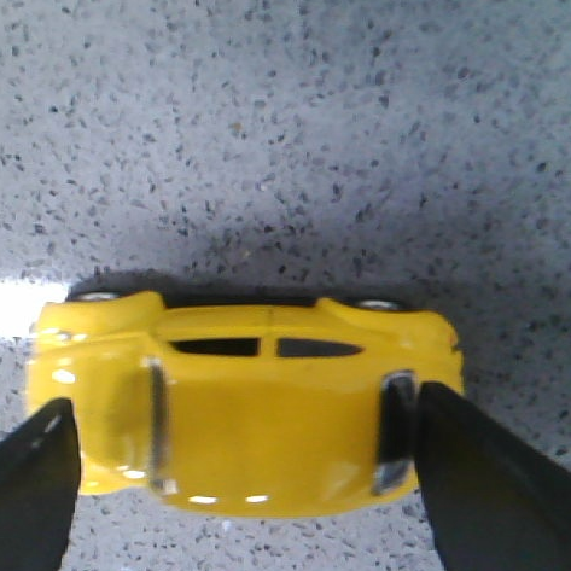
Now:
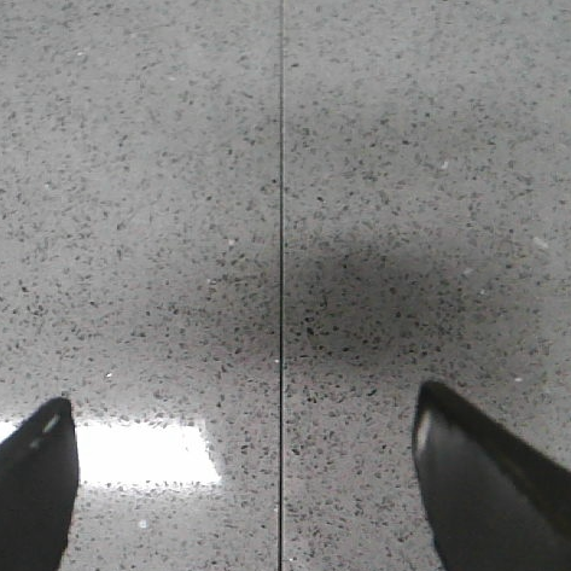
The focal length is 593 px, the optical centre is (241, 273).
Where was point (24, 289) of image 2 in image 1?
hidden
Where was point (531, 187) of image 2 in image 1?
out of view
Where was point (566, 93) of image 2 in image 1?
out of view
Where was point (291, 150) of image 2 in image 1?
out of view
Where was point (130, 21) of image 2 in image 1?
out of view
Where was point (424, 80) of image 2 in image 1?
out of view
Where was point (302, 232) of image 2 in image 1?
out of view
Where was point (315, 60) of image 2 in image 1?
out of view
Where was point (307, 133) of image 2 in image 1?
out of view
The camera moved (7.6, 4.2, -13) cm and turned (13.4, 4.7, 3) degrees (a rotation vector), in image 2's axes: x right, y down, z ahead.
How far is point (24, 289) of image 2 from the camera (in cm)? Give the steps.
Same point in image 1: hidden, so can't triangulate
Depth ≈ 27.7 cm
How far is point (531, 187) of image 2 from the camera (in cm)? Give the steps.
Same point in image 1: out of view, so can't triangulate
Depth ≈ 28.9 cm
